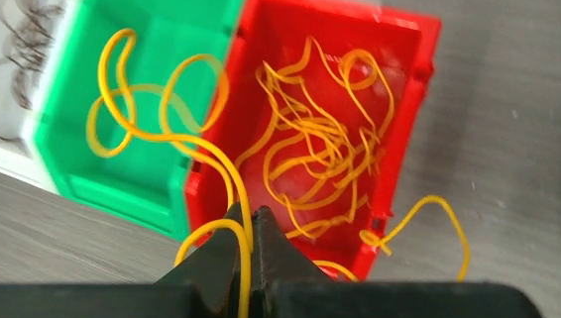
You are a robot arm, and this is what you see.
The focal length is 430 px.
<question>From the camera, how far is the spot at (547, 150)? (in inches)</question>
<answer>The spot at (547, 150) sits about 11.8 inches away.</answer>
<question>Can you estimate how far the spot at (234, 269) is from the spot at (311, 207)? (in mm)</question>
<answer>Somewhere around 226 millimetres.</answer>
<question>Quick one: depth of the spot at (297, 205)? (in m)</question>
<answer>Close to 0.312 metres.</answer>
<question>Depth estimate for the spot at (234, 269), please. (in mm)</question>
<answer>I'd estimate 86 millimetres.</answer>
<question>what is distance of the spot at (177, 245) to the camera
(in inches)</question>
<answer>Approximately 13.4 inches.</answer>
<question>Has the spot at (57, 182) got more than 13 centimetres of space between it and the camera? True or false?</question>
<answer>true</answer>
